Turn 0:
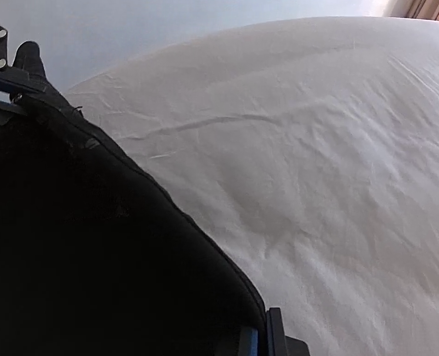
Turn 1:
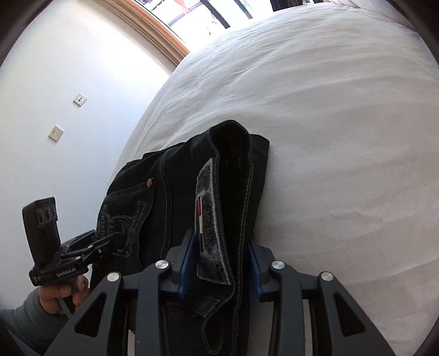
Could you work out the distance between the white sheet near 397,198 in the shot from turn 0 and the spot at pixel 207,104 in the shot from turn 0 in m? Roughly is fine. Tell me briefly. Estimated: 0.18 m.
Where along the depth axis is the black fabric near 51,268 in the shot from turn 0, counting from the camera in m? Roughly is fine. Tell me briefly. It's 0.17 m away.
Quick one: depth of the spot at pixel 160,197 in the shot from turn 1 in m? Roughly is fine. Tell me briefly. The spot at pixel 160,197 in the shot from turn 1 sits about 0.18 m away.
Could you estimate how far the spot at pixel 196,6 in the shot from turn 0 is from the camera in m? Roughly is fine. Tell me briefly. I'd say 0.98 m.
